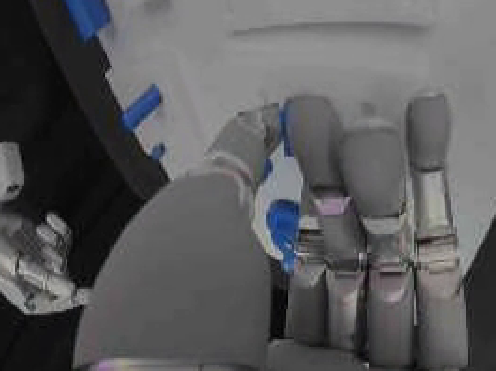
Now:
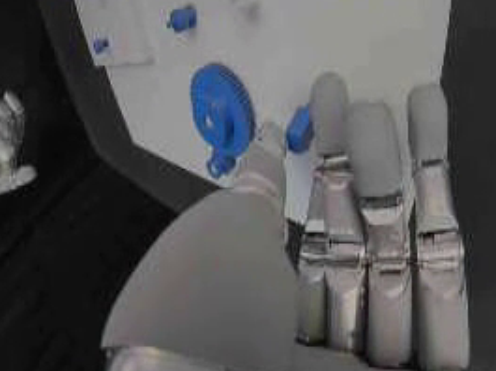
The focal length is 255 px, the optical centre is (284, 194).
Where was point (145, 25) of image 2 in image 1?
[203, 143]
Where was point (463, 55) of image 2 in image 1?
out of view
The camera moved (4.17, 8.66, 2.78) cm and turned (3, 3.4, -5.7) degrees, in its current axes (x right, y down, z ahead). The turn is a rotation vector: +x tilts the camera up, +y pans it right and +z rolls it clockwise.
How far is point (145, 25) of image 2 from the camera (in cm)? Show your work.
Match in image 1: (203, 143)
Lens distortion: too large to triangulate
Depth ≈ 18.7 cm
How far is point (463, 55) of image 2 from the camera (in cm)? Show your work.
Match in image 1: out of view, so can't triangulate
Depth ≈ 9.4 cm
